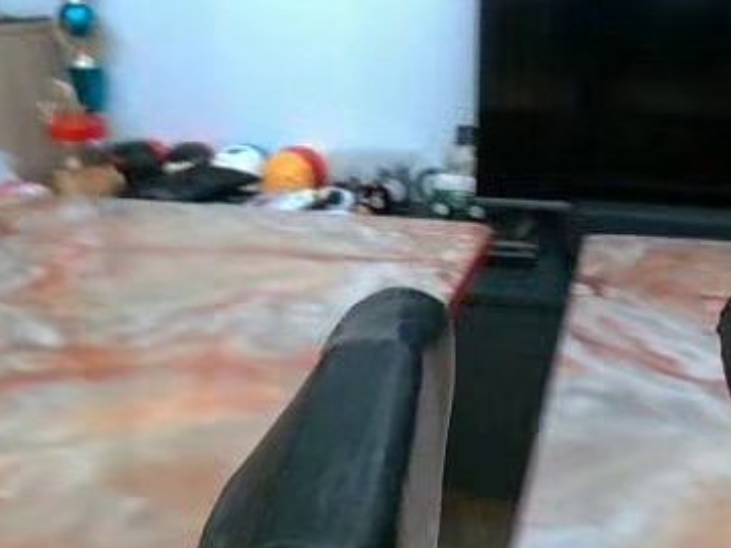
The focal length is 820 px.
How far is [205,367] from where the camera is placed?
595mm

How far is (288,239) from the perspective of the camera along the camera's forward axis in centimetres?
88.1

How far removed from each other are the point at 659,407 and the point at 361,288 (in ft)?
1.03

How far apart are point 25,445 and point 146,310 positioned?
0.669ft

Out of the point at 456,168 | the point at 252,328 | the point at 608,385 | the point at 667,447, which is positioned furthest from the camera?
the point at 456,168

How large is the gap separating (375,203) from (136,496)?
1026 millimetres

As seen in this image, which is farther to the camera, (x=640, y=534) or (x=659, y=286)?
(x=659, y=286)

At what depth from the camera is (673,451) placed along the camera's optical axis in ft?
1.48

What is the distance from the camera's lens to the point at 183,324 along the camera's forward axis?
66.6 cm

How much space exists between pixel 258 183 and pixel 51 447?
37.68 inches

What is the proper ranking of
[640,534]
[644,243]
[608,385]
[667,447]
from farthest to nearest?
1. [644,243]
2. [608,385]
3. [667,447]
4. [640,534]

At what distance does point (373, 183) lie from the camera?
150.4cm

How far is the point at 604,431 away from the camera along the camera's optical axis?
47.8cm

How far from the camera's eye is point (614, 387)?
1.735ft

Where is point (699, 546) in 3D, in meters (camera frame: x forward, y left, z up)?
(0.372, -0.162, -0.133)

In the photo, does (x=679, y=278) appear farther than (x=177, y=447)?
Yes

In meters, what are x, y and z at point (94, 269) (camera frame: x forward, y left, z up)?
(0.799, 0.249, 0.002)

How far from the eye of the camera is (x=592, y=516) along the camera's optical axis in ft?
1.32

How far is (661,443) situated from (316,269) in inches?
16.03

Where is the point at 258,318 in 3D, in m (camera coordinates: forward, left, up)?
(0.676, 0.084, -0.037)

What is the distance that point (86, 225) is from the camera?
94.0 cm

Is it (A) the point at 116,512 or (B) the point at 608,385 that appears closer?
(A) the point at 116,512

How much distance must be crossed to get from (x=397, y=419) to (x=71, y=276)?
762 millimetres
